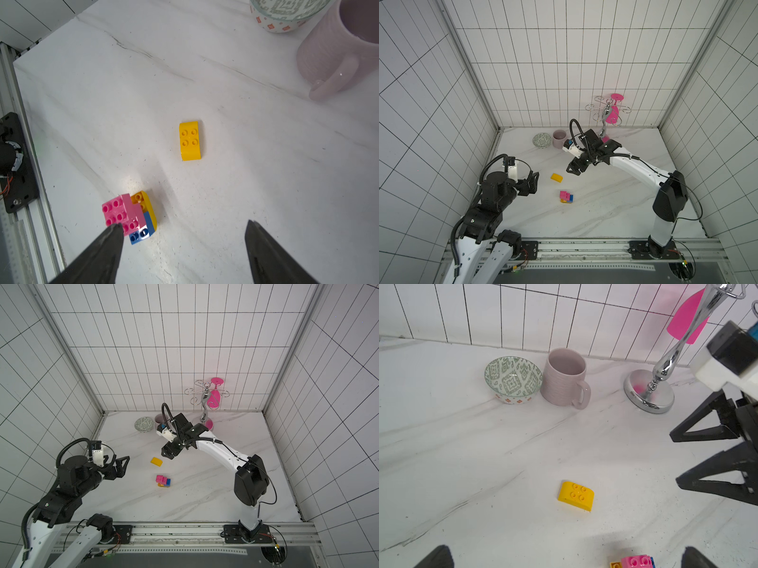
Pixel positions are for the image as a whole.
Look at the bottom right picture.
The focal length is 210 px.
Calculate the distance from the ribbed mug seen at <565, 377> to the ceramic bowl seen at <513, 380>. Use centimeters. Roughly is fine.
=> 13
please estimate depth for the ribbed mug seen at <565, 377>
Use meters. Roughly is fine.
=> 0.44
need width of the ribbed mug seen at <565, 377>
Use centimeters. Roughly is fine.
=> 9
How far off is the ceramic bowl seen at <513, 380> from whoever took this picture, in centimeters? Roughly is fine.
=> 49
